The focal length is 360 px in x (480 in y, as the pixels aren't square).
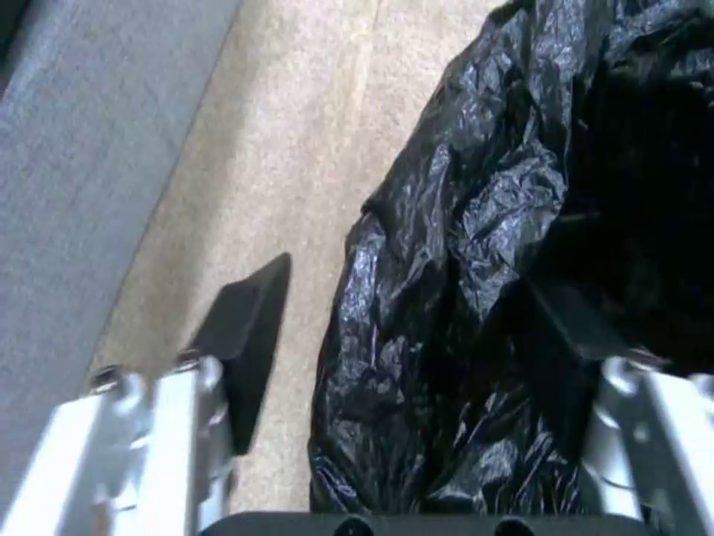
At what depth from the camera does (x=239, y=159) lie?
1.358ft

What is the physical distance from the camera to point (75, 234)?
30.7cm

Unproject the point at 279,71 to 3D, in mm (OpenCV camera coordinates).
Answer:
(-96, -184, 441)

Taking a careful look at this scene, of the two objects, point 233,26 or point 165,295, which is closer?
point 165,295

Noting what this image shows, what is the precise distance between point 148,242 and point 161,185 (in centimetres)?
4.9

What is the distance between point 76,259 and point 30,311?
47 mm

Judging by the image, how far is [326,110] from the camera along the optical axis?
1.397ft

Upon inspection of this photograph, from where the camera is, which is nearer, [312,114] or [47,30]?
[47,30]

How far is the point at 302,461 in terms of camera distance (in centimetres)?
33.2

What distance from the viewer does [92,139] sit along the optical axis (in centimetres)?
30.1

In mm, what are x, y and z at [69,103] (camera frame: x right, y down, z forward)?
(-219, -96, 274)

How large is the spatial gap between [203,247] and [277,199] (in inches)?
3.44

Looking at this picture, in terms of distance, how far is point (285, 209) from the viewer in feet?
1.301

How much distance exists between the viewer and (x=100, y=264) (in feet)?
1.125

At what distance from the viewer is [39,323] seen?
0.293 meters

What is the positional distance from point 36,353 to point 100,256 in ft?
0.257

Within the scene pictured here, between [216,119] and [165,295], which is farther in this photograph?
[216,119]
